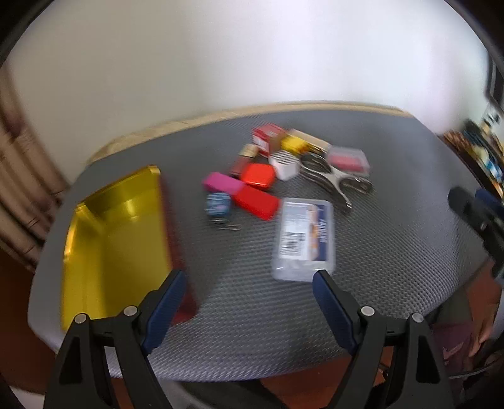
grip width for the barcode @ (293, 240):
20 mm
